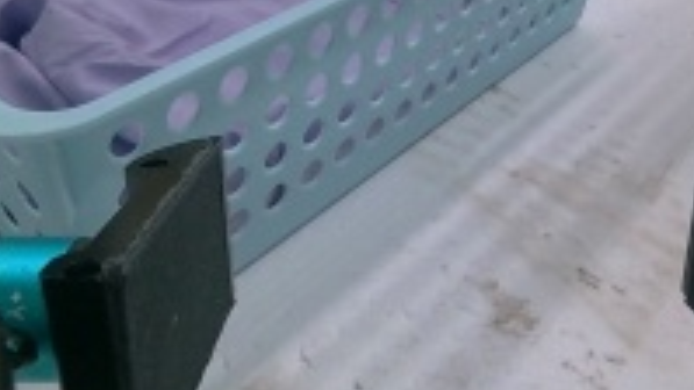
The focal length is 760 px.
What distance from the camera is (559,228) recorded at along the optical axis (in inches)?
9.76

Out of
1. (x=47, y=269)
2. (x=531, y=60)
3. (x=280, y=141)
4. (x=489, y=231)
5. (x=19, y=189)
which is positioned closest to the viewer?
(x=47, y=269)

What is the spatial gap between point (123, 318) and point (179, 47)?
0.207 metres

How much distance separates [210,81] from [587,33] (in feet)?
0.789

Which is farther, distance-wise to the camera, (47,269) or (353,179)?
(353,179)

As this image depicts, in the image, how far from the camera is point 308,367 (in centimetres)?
20.2

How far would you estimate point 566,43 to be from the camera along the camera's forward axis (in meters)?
0.344

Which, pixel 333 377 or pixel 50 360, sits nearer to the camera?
pixel 50 360

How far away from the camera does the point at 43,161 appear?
0.499 feet

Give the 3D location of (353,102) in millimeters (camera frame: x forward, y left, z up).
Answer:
(225, -2, 28)

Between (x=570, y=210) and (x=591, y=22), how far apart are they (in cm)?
14.7

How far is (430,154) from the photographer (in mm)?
273

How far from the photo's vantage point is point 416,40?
235 mm

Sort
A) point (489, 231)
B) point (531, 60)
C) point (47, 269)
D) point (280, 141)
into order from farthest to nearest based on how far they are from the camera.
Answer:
1. point (531, 60)
2. point (489, 231)
3. point (280, 141)
4. point (47, 269)

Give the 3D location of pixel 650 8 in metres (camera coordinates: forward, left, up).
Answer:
(0.378, -0.157, 0.096)

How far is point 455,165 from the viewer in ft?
0.885

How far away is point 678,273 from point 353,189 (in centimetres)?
10.8

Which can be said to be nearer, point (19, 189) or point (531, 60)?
point (19, 189)

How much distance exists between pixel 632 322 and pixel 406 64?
0.341ft

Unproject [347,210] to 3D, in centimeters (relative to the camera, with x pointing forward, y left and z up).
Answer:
(24.8, 0.0, -0.5)

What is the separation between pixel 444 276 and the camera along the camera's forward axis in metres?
0.229

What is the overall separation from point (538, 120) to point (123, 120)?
185 mm

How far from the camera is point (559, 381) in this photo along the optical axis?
201 mm
